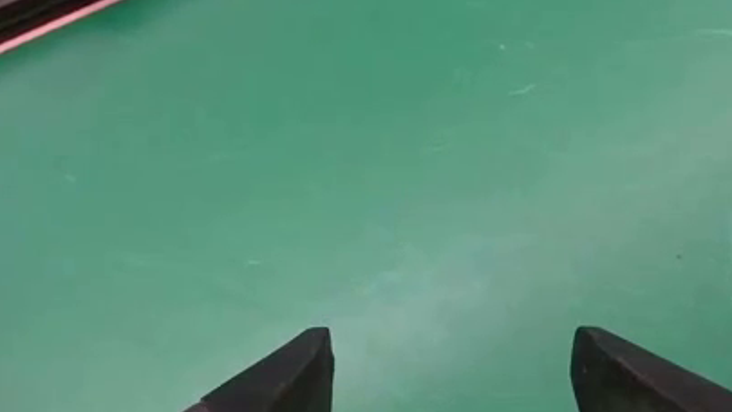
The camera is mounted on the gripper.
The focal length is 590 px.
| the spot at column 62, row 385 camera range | 0.249 m |
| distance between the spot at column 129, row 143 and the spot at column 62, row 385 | 0.116 m |
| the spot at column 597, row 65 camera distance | 0.305 m |
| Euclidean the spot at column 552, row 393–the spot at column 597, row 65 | 0.171 m |
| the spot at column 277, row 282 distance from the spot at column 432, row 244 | 0.072 m |
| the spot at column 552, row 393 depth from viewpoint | 0.240 m |
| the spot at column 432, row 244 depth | 0.268 m |
